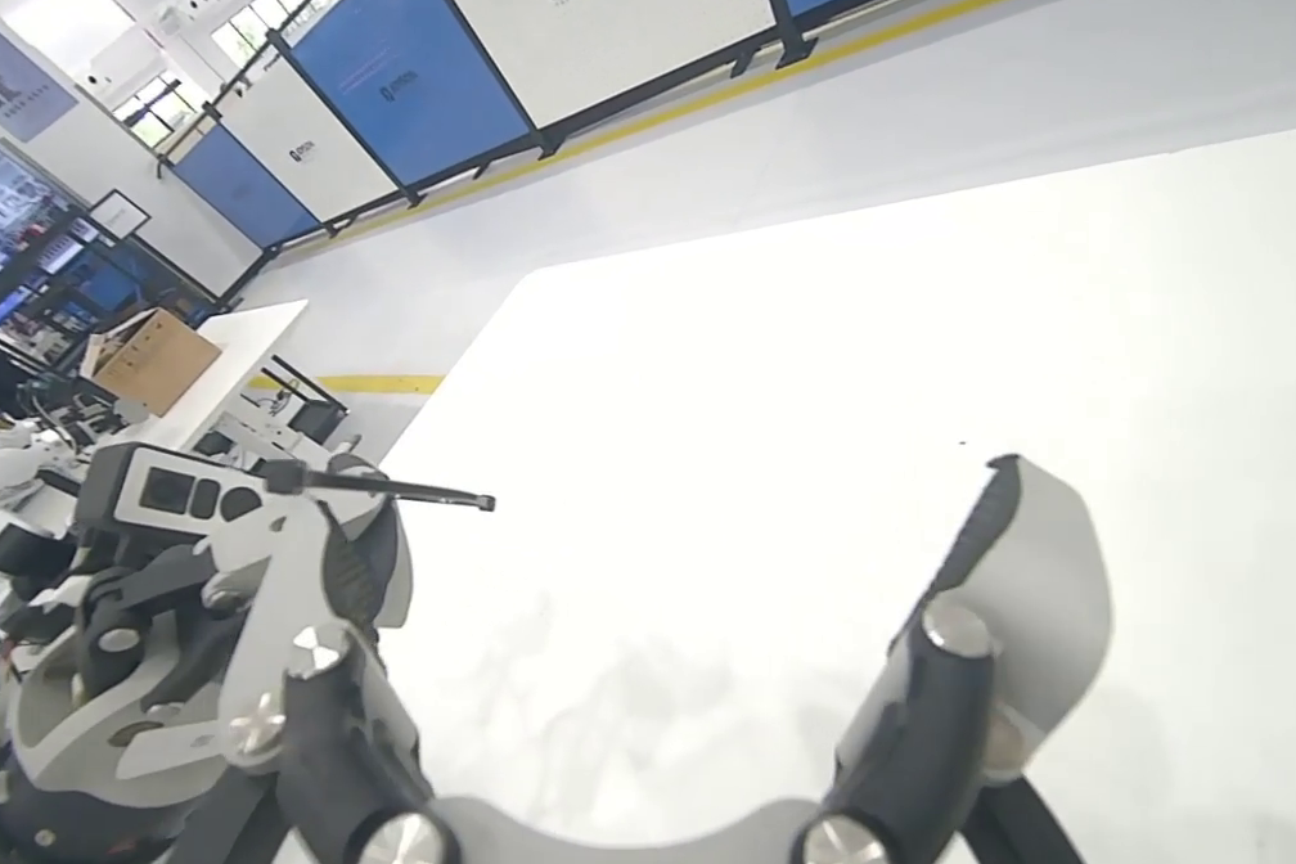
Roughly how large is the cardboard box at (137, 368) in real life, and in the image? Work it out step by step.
Physical size ≈ 22.2 cm
Edge pixels: (117, 397), (175, 318)
Size in the image = √((175 − 117)² + (397 − 318)²) = 98 px
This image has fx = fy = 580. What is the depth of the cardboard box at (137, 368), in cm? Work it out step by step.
Distance = focal length × physical size ÷ size in the image = 580 × 22.2 ÷ 98 = 131.4 cm
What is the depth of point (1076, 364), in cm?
30.1
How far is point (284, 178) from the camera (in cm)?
386.9
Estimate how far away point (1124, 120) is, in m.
1.28
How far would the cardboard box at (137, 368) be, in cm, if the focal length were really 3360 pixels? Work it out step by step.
Distance = focal length × physical size ÷ size in the image = 3360 × 22.2 ÷ 98 = 761.1 cm
